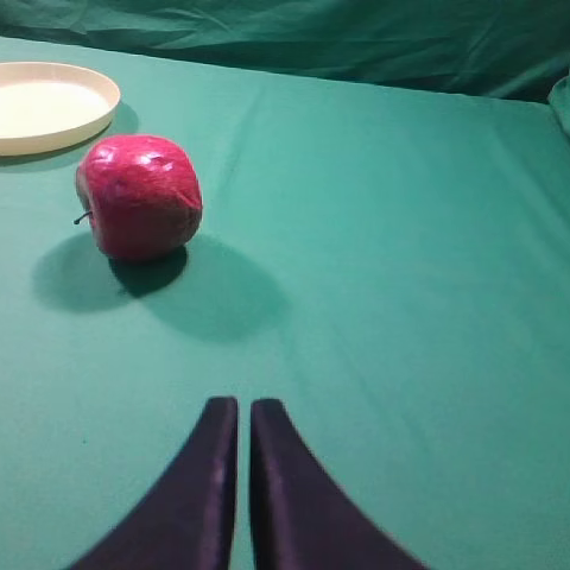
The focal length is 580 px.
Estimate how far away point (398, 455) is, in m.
0.28
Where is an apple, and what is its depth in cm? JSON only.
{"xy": [138, 196], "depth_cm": 33.7}
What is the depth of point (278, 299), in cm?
36.2
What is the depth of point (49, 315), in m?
0.34
